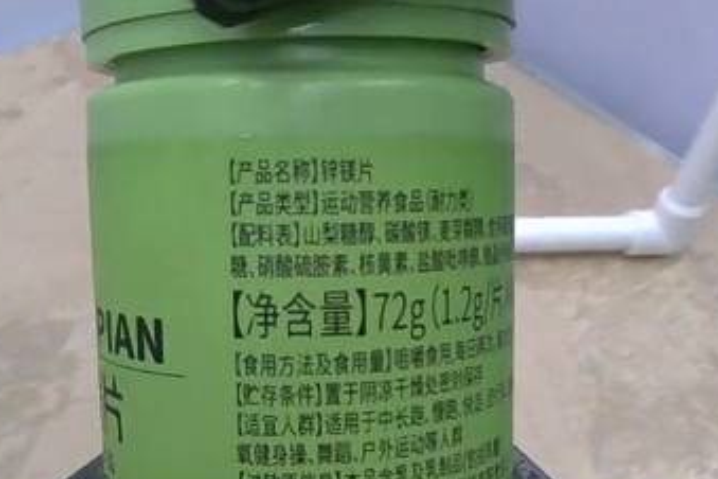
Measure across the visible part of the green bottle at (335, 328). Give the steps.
True size ~ 4.5 cm
Endpoints: (99, 332), (512, 326)
Apparent size = sqrt((512 - 99)**2 + (332 - 326)**2) = 413 px
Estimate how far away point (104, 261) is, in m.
0.096
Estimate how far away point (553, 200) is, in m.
0.719
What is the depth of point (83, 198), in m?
0.627
